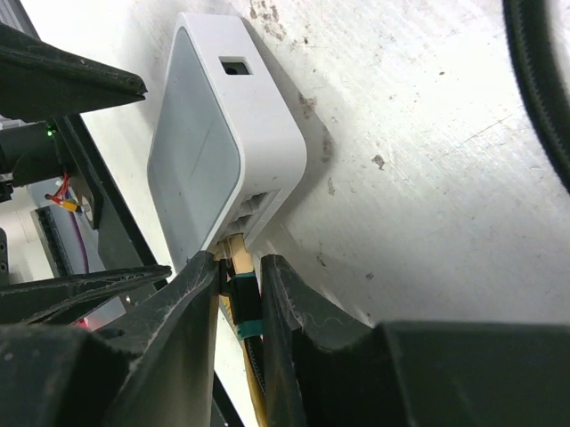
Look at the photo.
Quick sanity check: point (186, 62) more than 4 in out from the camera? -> Yes
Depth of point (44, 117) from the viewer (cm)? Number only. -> 19.2
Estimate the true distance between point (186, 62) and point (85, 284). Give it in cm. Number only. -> 9.2
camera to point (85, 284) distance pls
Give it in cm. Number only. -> 14.3
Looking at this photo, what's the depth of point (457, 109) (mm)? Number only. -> 97
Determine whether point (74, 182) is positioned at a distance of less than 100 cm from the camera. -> Yes
